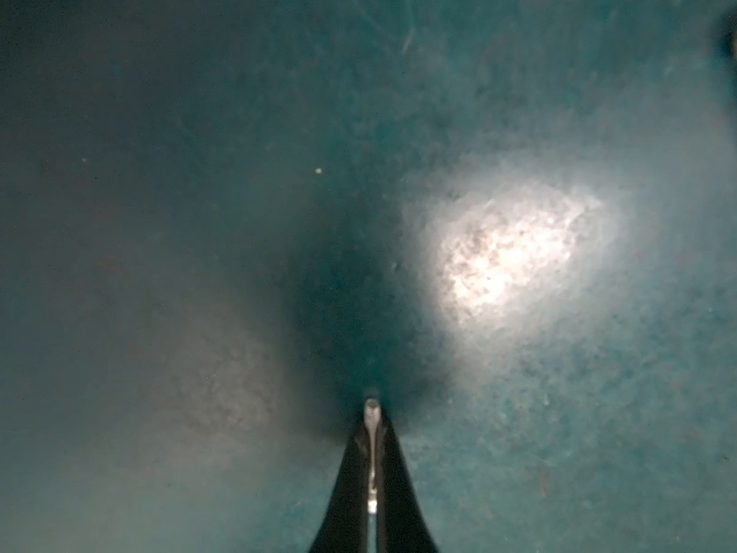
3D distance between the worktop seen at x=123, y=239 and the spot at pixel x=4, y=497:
103 mm.
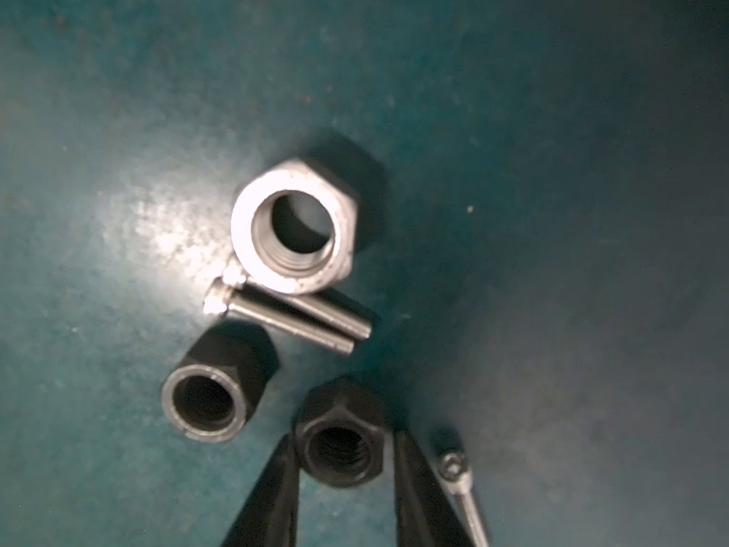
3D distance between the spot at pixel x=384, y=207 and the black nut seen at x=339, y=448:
58 mm.
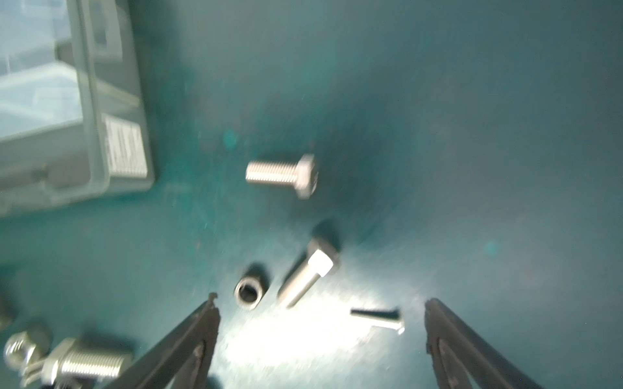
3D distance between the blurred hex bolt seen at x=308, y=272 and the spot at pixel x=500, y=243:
140 mm.
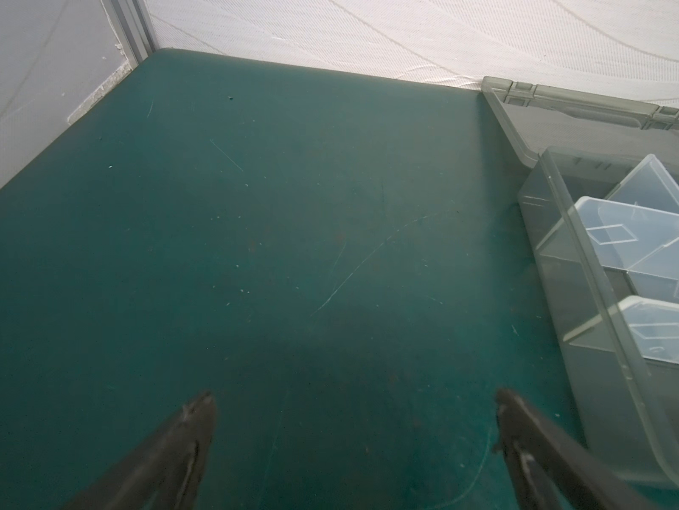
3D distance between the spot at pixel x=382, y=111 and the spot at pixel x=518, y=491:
314 mm.
